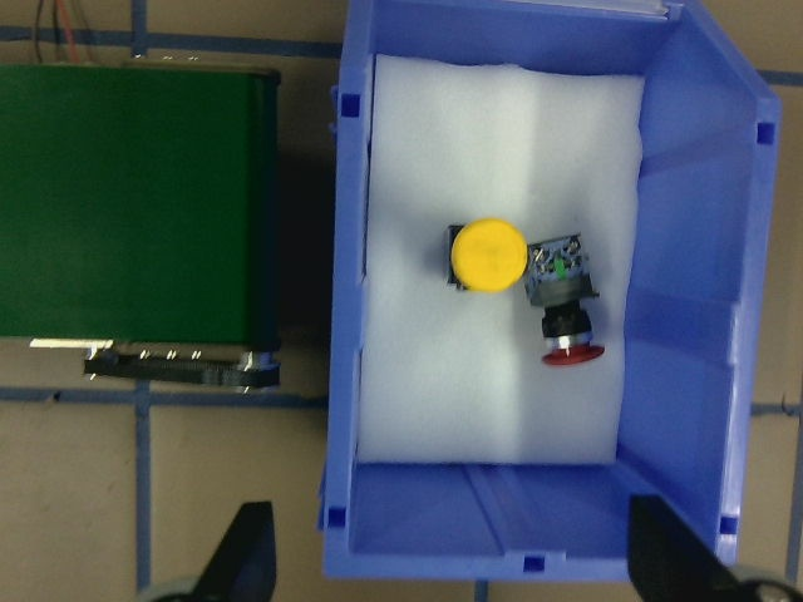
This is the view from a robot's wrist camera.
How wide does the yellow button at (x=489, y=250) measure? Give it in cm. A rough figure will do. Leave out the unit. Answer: 4
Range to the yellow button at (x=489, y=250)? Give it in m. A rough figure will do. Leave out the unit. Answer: 0.29
